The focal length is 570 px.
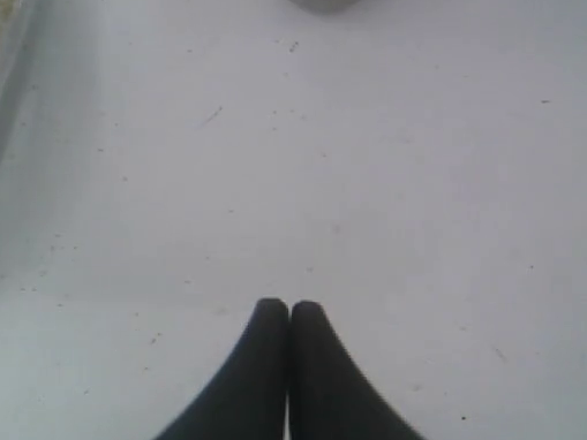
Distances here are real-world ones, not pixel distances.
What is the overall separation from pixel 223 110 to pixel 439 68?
0.393 feet

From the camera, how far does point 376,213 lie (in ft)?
0.949

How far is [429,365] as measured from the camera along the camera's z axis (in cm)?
26.7

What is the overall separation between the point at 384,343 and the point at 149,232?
0.133 metres

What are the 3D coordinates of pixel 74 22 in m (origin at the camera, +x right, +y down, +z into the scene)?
(-0.129, -0.117, 0.338)

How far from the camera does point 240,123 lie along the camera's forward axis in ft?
1.017

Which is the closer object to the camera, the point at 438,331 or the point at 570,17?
the point at 438,331

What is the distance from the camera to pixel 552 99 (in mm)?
297

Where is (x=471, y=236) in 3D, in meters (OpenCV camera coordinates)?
(0.088, 0.008, 0.281)

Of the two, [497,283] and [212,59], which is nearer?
[497,283]

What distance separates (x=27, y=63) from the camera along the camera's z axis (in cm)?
33.3

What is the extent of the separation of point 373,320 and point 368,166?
80 millimetres

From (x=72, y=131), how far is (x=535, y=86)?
252 mm

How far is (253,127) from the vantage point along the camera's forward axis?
0.309 m

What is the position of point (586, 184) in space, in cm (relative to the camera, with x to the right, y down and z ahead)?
(14.4, -1.7, 28.3)

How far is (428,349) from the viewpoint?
0.269 m

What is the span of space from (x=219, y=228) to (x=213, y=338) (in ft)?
0.183

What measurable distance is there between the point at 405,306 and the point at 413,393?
0.040 metres

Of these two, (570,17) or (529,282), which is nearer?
(529,282)

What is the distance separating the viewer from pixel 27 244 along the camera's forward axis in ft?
0.992

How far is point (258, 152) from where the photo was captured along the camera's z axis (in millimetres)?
305
